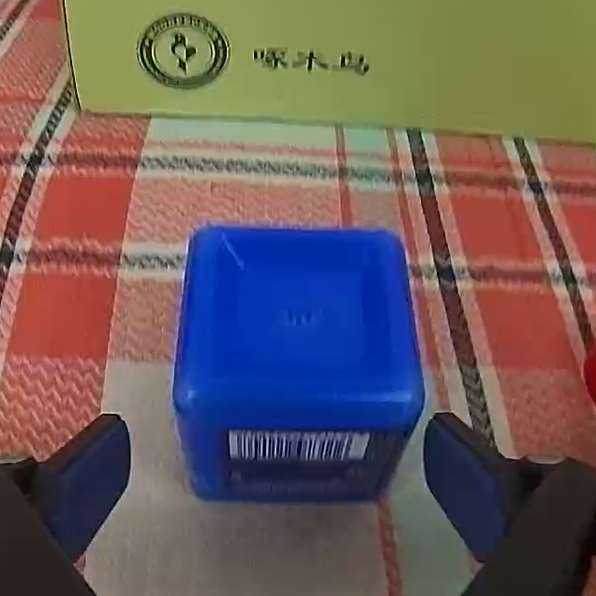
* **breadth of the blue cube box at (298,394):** 5.3 cm
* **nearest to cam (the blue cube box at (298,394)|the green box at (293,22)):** the blue cube box
